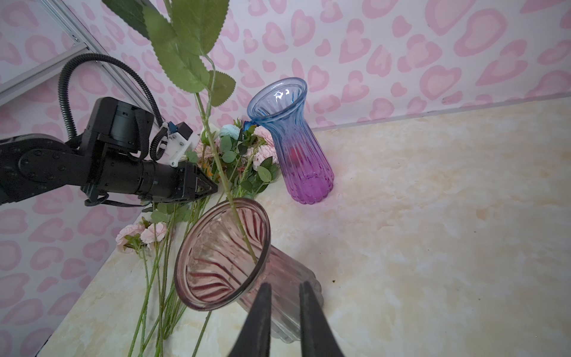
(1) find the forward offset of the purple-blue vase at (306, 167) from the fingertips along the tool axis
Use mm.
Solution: 269
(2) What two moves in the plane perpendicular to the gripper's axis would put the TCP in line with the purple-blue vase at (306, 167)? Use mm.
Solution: 45 right, 57 down
